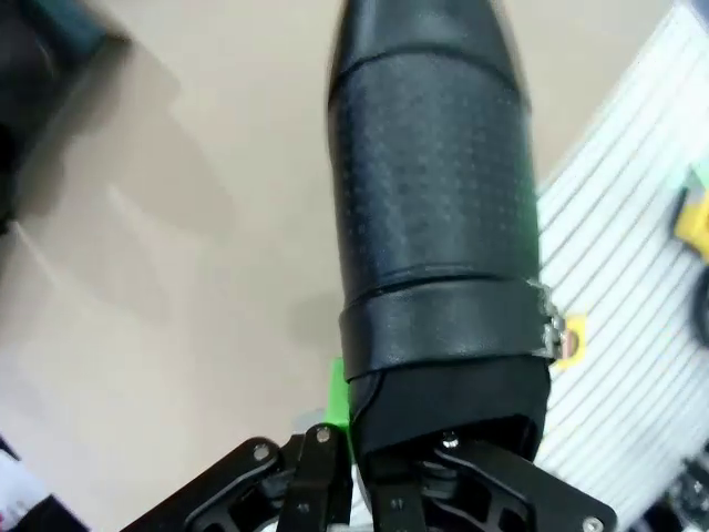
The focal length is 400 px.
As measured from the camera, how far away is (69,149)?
30.3 cm

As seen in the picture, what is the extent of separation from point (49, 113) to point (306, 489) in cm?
30.5

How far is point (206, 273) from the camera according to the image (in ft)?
1.041

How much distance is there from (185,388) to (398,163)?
1.019 ft

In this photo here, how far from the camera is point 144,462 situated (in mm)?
345

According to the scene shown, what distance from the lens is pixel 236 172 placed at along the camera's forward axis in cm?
30.5

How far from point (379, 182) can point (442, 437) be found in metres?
0.072

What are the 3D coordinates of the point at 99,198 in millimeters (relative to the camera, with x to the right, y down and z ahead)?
(-236, -67, 310)

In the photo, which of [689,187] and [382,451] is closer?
[382,451]

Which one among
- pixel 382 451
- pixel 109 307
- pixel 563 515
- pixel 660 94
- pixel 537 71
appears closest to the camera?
pixel 563 515

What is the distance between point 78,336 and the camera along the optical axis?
1.079 feet

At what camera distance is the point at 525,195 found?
4.57 inches

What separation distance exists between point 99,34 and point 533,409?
0.360m

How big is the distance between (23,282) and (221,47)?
1.036ft

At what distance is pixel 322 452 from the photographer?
0.100 m

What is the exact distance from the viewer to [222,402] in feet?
1.093

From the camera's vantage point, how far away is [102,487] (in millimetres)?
353

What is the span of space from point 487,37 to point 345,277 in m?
0.096

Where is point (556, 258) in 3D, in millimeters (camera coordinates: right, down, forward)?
(241, -16, 446)

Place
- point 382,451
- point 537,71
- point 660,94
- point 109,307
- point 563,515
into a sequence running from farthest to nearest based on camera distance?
point 660,94 → point 109,307 → point 537,71 → point 382,451 → point 563,515

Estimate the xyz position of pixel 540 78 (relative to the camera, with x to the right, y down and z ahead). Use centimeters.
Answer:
(15.3, -16.3, 28.7)

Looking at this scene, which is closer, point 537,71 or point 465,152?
point 465,152
